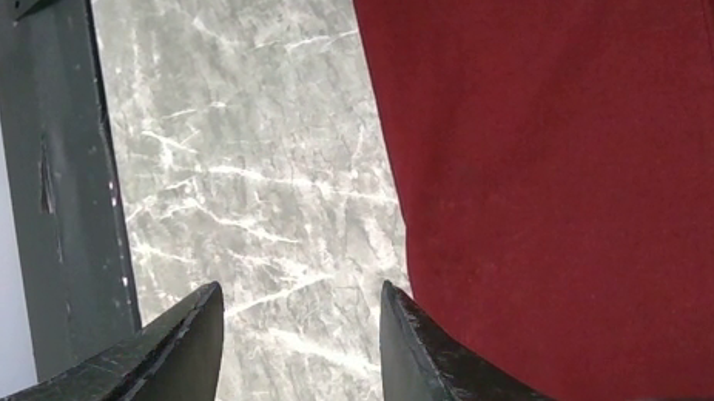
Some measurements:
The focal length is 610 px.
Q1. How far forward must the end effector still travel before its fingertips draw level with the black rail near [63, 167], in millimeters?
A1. 219 millimeters

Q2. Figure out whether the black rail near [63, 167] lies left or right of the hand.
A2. Left

